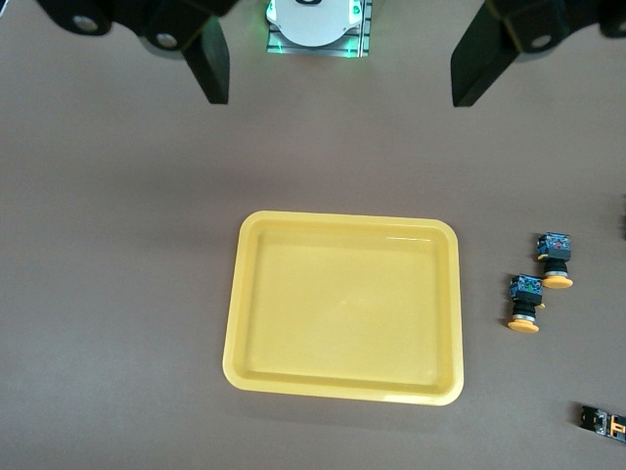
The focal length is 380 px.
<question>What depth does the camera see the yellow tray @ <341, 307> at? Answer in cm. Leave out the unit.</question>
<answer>57.2</answer>
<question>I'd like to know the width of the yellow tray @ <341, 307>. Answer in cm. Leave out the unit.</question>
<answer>33.2</answer>
